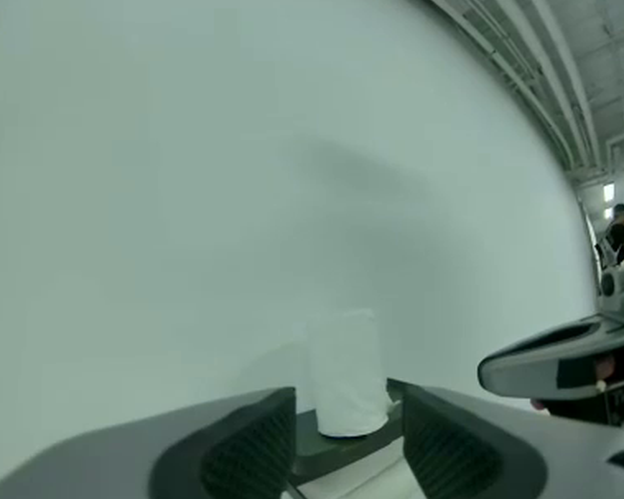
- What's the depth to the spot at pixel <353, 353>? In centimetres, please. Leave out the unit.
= 19.0
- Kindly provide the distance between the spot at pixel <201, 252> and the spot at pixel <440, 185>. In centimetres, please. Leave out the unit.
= 43.8
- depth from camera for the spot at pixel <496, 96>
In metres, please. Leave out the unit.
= 0.986
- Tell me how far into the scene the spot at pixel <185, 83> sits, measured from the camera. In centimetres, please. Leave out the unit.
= 26.1
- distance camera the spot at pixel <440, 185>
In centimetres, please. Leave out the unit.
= 44.7
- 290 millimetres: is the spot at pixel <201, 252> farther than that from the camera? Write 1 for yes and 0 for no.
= 0
